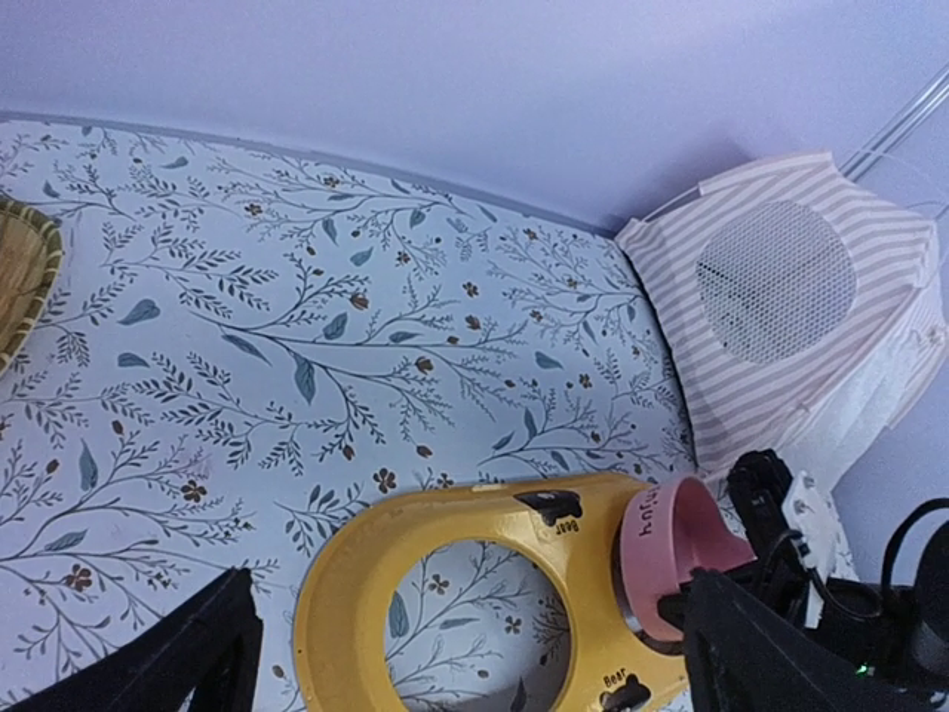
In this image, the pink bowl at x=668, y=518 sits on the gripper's right.
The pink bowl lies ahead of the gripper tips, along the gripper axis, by 167 mm.
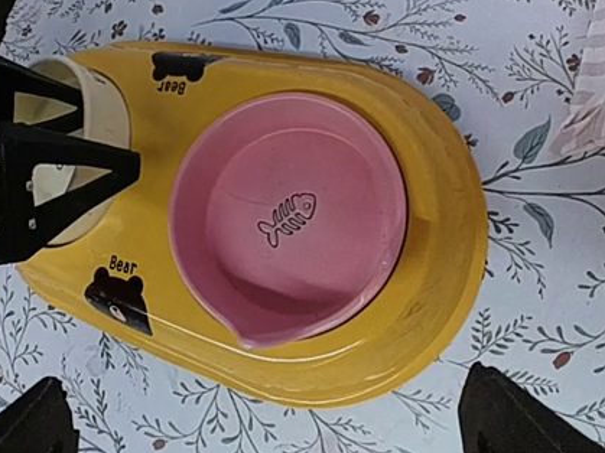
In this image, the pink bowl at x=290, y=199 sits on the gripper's right.
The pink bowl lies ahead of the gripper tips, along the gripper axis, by 176 mm.
